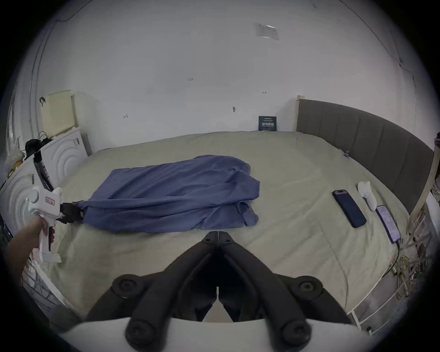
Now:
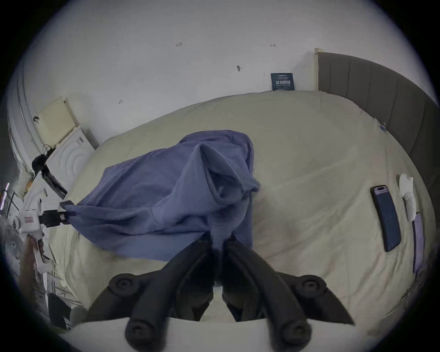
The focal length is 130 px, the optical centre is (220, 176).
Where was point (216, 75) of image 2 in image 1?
[214, 113]
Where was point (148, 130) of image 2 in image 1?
[151, 148]
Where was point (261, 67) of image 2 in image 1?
[251, 110]
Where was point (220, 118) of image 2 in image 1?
[218, 148]
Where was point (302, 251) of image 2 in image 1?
[287, 224]
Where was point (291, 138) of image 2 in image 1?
[272, 164]
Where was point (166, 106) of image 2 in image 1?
[167, 131]
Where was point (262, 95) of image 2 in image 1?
[250, 134]
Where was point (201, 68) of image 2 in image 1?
[203, 104]
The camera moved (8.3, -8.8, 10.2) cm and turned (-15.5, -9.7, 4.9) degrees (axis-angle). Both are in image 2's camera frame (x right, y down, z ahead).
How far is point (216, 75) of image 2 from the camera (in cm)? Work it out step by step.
In image 1: (214, 113)
Lens distortion: too large to triangulate
Depth ≈ 71.9 cm
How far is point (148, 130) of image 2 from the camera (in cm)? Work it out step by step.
In image 1: (151, 148)
Lens distortion: too large to triangulate
Depth ≈ 69.4 cm
